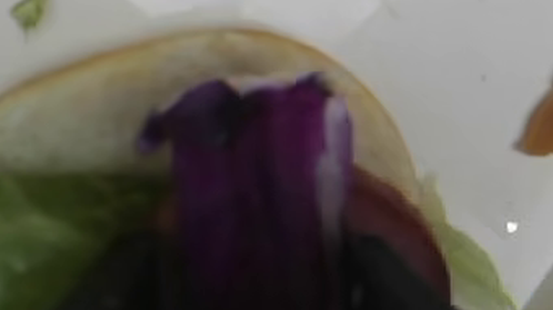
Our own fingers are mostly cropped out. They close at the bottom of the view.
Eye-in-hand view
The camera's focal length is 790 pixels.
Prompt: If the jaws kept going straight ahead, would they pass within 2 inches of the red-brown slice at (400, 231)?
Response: Yep.

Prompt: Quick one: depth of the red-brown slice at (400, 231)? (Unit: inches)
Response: 4.8 inches.

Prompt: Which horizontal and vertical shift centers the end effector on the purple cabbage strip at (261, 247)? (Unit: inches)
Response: Right: 0.0 inches, up: 0.5 inches.

